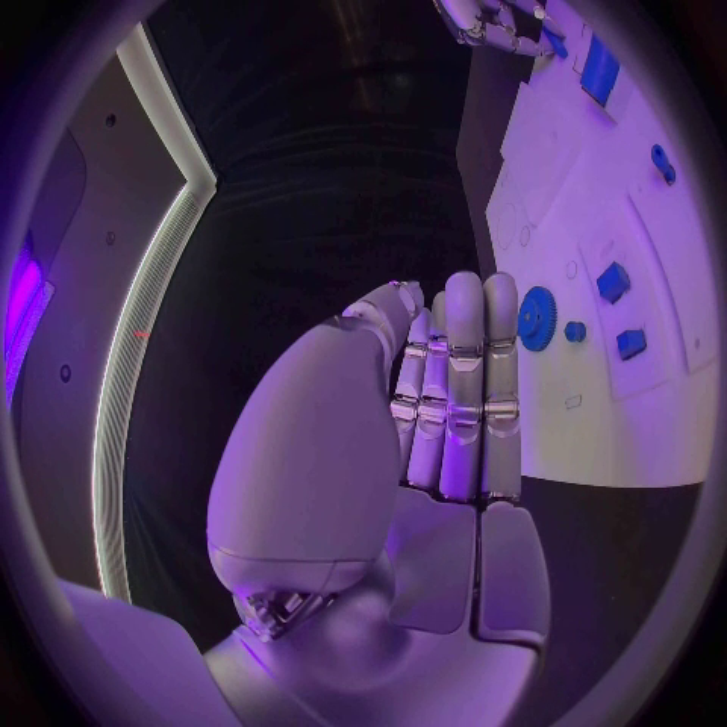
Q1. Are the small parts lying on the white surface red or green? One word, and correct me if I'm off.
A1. Blue

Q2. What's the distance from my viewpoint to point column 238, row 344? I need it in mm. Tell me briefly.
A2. Looks like 767 mm.

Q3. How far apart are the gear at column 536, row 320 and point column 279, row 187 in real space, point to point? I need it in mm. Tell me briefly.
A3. approx 1274 mm

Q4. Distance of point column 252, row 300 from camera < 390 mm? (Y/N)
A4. N

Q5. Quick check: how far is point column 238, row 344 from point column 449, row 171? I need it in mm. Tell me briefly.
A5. roughly 1220 mm

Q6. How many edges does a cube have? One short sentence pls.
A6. A cube has 12 edges.

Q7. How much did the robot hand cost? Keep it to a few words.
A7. Can't tell from the photo

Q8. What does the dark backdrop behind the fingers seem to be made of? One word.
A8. Fabric

